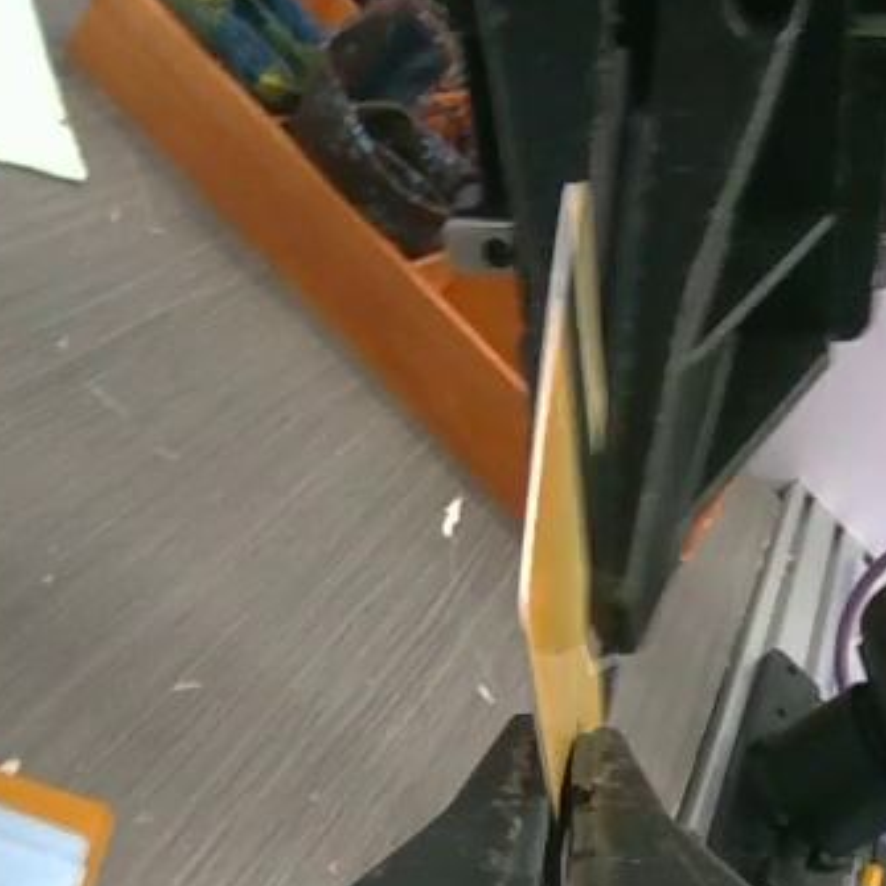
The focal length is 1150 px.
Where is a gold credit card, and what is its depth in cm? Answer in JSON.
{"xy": [556, 551], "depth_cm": 13.1}
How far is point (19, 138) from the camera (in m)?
0.431
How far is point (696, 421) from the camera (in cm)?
15.7
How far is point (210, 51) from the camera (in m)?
0.479
